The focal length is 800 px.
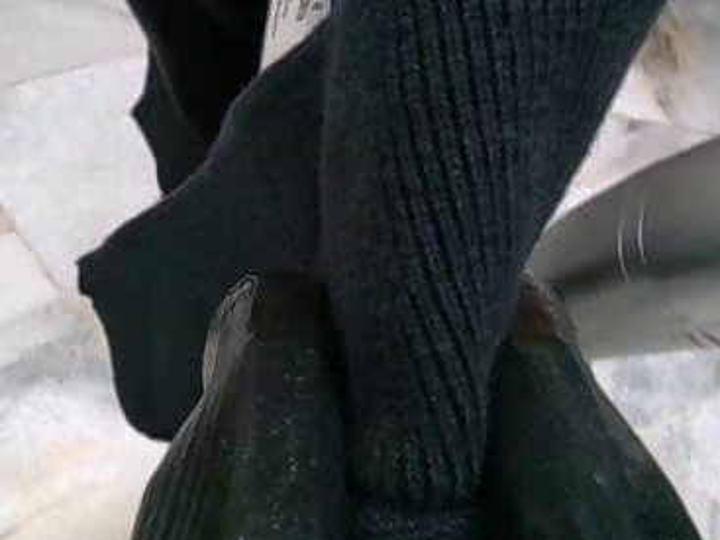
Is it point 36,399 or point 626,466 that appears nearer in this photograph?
point 626,466

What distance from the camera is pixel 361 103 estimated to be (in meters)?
0.062

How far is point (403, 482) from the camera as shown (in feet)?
0.208

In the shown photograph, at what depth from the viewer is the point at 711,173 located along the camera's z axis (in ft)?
1.202

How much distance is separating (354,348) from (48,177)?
1.034 m

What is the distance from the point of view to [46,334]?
91.3 cm

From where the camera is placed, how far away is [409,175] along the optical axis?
6.1 centimetres

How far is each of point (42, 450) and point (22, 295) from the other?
19.3 cm

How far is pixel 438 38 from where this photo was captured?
0.060 m

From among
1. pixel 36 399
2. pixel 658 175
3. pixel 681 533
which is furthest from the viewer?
pixel 36 399

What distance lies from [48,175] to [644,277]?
2.727 feet

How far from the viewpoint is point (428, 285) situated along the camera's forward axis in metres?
0.062

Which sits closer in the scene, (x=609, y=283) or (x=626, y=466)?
(x=626, y=466)

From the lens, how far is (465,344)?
63 millimetres

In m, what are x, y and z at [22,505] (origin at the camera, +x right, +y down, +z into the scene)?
(-0.360, 0.251, 0.826)

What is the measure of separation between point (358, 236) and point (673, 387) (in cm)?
103.2

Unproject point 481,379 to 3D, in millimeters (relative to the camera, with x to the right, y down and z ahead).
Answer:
(10, 9, 64)

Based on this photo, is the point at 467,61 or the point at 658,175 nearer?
the point at 467,61

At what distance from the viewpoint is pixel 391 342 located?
64 millimetres

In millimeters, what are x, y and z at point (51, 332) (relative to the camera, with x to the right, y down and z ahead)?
(-364, 74, 915)

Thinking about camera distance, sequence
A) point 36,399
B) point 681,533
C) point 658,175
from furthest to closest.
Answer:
point 36,399
point 658,175
point 681,533
